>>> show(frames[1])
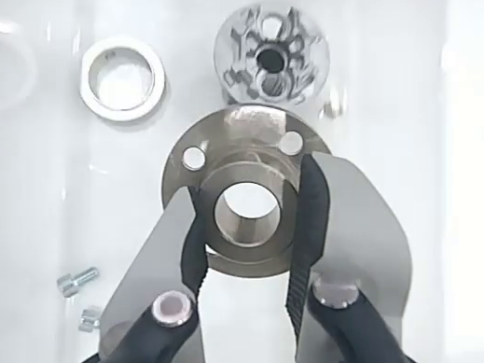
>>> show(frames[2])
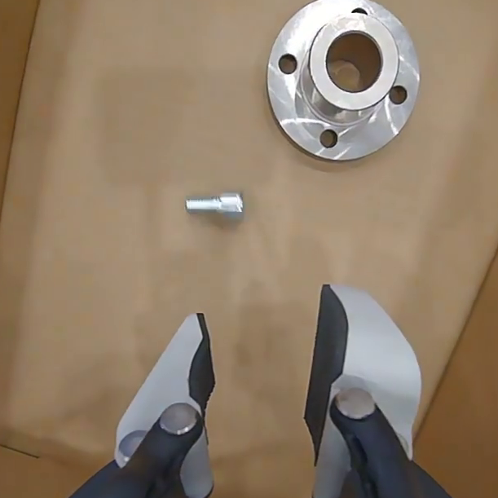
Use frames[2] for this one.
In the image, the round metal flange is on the right.
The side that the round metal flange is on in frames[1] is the left.
